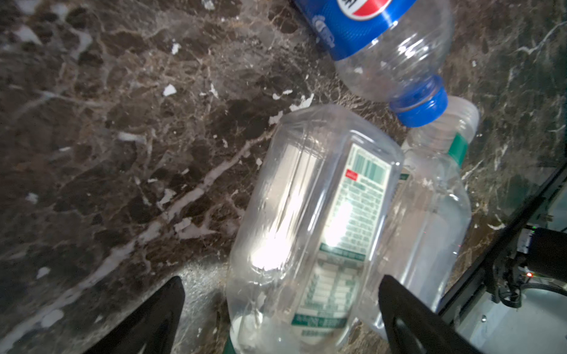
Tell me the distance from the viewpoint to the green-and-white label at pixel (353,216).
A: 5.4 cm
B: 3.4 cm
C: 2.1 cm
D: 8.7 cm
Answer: D
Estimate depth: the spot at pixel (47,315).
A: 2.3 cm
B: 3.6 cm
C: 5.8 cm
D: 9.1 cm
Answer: D
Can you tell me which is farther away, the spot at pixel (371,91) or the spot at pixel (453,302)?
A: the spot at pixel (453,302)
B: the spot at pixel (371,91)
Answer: A
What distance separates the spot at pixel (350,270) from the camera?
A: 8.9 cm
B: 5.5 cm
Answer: A
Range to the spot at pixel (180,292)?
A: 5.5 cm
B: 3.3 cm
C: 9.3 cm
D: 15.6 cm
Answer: C
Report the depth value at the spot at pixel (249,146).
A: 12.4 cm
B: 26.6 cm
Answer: A
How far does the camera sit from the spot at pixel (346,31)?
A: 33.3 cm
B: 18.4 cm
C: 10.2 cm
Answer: C
